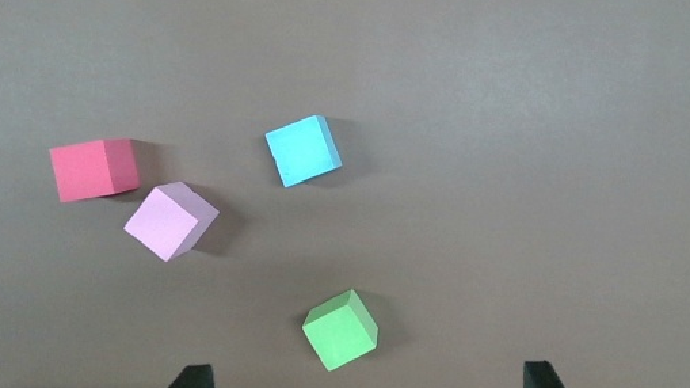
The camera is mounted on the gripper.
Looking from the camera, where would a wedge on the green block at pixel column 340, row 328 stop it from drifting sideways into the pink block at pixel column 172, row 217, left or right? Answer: left
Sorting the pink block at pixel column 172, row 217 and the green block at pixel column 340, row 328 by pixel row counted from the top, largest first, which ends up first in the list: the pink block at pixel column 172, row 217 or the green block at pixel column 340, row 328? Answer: the green block
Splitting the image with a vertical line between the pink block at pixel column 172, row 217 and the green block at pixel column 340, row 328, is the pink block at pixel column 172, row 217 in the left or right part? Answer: left
